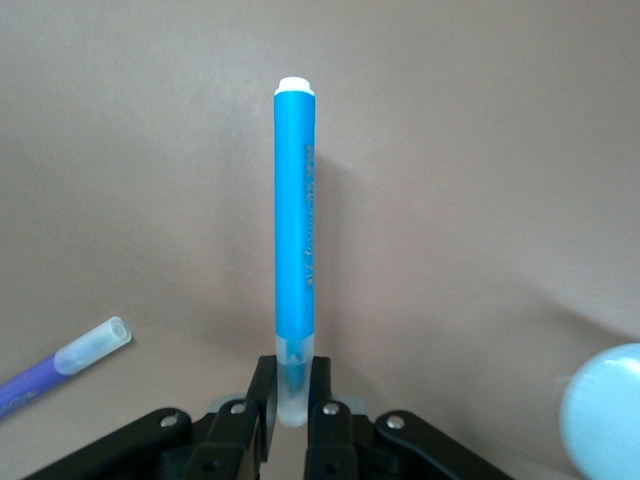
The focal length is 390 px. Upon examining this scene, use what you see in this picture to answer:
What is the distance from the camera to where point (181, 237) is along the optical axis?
0.672 feet

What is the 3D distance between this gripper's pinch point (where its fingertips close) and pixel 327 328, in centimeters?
4.4

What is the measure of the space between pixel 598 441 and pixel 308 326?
16.6 centimetres

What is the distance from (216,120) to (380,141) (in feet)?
0.286

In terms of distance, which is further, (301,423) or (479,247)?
(479,247)

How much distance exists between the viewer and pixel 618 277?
0.648 feet

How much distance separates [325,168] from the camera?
20.2 cm

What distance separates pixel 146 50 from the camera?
0.205 meters

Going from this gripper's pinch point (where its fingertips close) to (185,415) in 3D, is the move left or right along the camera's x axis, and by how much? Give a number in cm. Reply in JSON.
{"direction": "left", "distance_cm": 3.0}

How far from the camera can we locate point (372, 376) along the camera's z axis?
0.202m

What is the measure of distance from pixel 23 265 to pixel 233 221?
0.118m

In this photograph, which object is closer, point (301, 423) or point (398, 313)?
point (301, 423)

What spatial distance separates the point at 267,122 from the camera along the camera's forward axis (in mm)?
203

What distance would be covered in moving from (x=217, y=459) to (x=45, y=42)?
23.3 centimetres

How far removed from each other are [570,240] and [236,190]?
17.6 centimetres

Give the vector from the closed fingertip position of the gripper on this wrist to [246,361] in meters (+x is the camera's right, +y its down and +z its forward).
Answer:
(-0.029, 0.004, 0.040)

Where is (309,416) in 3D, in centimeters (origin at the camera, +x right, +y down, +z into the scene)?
(-0.4, 5.6, 12.3)

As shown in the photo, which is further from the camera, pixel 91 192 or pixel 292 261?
pixel 91 192

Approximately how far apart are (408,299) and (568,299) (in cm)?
8.3

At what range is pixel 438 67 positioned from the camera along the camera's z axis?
0.200 meters

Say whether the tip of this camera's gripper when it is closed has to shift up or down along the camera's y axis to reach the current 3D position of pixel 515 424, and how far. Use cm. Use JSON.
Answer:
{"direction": "down", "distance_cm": 3.6}

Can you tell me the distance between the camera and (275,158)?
0.463 feet

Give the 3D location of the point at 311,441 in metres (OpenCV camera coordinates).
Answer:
(-0.003, 0.053, 0.101)

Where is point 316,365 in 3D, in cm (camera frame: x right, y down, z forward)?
(-0.2, 4.8, 14.9)

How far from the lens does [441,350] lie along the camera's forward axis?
20.1 cm
